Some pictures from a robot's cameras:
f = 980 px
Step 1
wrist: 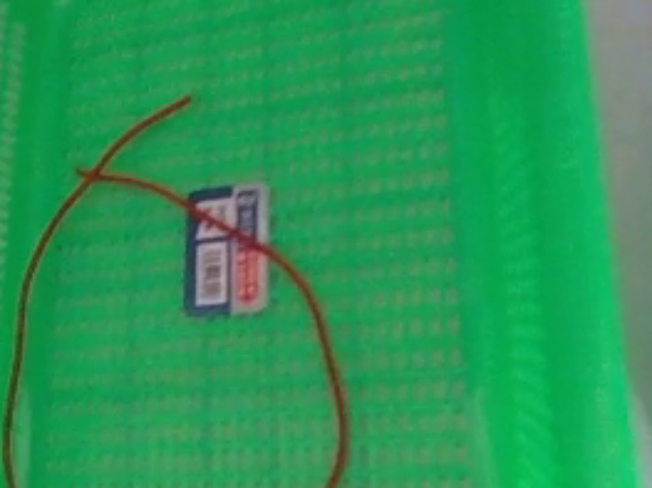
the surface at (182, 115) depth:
42 cm.
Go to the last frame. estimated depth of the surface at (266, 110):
41 cm.
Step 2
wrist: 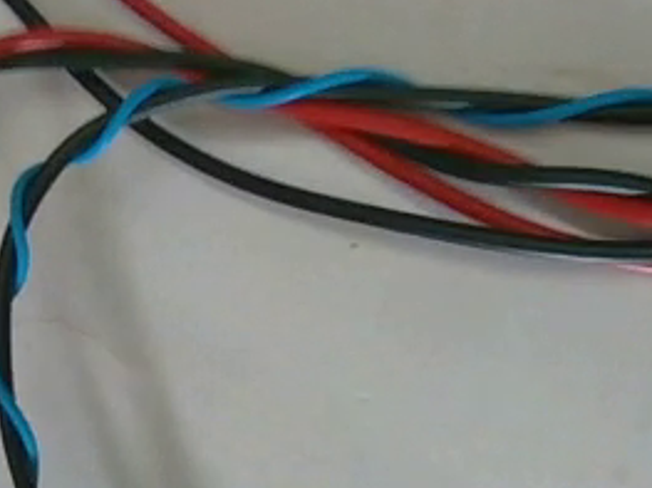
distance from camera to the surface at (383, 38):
15 cm.
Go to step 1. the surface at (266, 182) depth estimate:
40 cm.
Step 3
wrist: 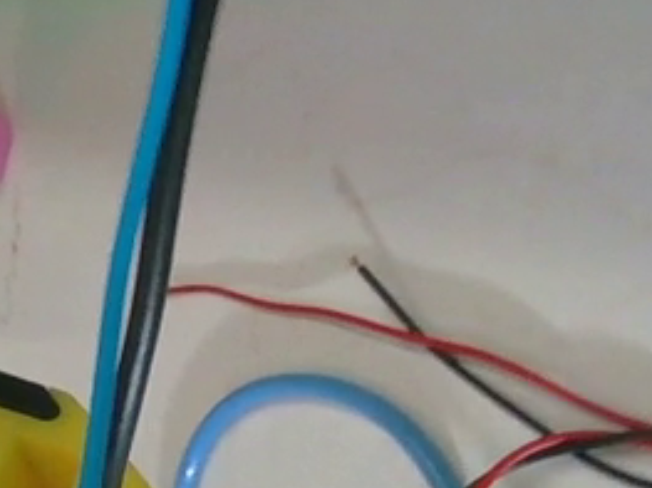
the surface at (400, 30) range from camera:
36 cm.
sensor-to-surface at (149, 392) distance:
45 cm.
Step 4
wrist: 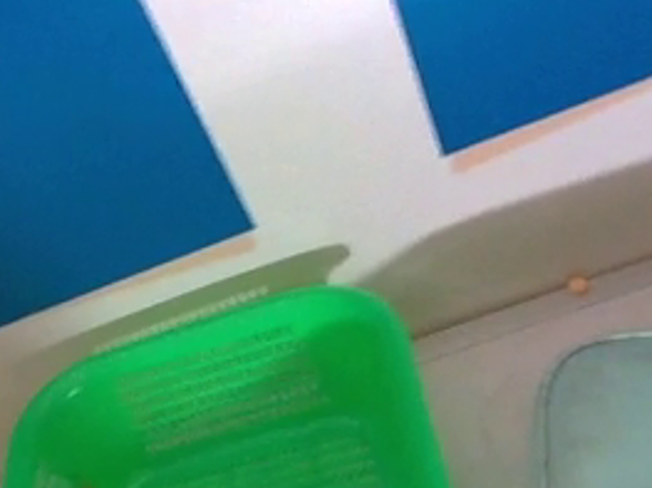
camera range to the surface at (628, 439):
50 cm.
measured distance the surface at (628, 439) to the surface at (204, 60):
30 cm.
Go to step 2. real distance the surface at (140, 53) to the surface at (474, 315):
7 cm.
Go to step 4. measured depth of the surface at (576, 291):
71 cm.
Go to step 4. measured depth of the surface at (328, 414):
66 cm.
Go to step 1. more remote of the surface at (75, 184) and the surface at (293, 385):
The surface at (75, 184).
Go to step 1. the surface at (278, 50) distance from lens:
42 cm.
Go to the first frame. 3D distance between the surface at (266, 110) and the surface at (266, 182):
3 cm.
